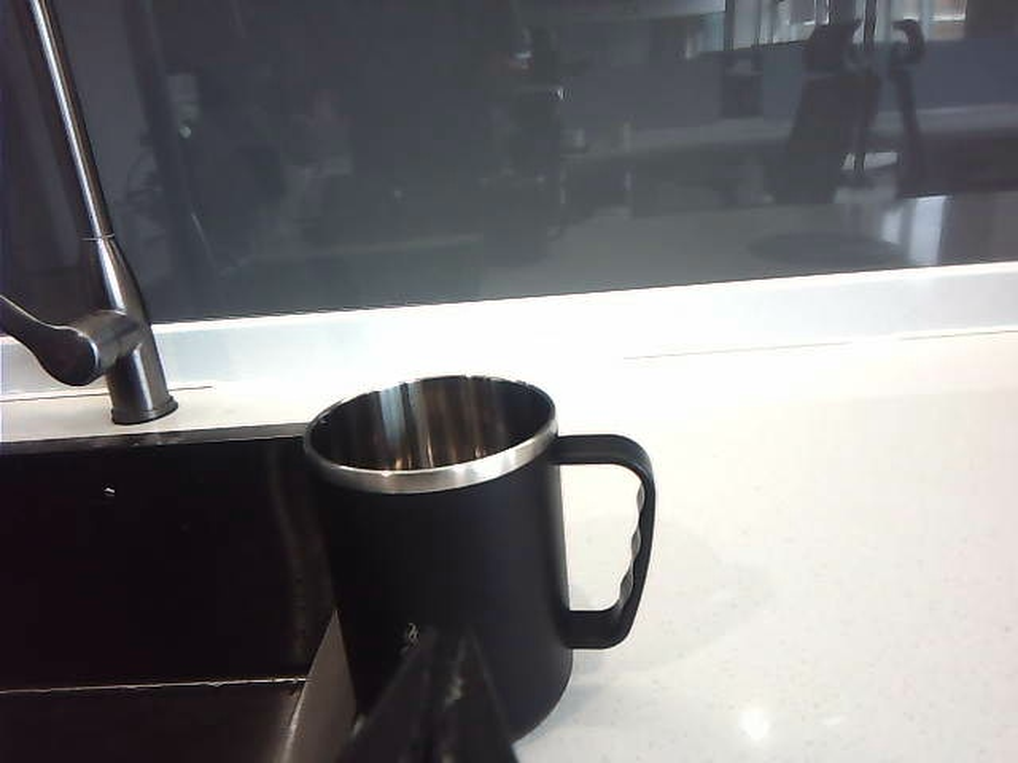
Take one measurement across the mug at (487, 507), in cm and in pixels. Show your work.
Real span ≈ 12.2 cm
Edges: (460, 375), (534, 726)
Apparent span = √((534 − 460)² + (726 − 375)²) = 359 px
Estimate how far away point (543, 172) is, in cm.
59.5
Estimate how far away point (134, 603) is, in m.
0.53
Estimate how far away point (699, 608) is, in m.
0.30
